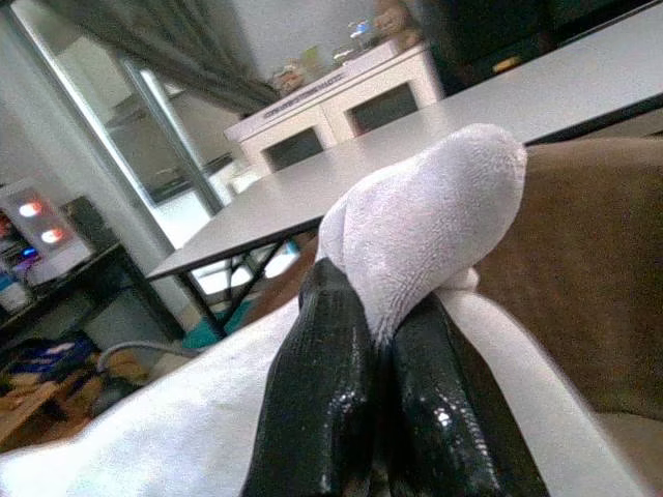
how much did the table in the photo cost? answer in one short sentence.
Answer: i can't tell what the table cost from a photo.
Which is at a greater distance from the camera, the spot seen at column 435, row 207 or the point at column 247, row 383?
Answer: The more distant is the point at column 247, row 383.
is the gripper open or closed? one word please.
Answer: closed
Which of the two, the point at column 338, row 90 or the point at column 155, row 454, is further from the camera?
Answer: That's the point at column 338, row 90.
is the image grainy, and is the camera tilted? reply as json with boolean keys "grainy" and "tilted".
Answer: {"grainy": true, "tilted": true}
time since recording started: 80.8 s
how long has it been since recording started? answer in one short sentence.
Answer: it's been 80.8 s since recording started.
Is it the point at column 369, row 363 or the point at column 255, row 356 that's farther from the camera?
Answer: The point at column 255, row 356, I'd say.
